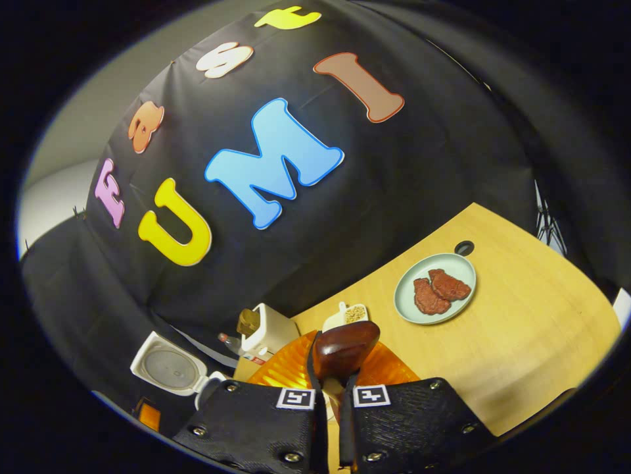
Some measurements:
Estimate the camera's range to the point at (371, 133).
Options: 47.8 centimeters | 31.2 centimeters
47.8 centimeters
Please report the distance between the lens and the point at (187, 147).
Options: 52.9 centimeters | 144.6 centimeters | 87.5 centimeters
52.9 centimeters
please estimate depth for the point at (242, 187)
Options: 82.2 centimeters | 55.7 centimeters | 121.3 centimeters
55.7 centimeters
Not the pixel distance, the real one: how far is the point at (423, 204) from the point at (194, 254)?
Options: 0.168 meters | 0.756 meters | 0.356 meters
0.756 meters
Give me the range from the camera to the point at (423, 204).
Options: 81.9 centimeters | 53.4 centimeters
53.4 centimeters
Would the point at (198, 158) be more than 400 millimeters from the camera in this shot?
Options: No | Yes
Yes
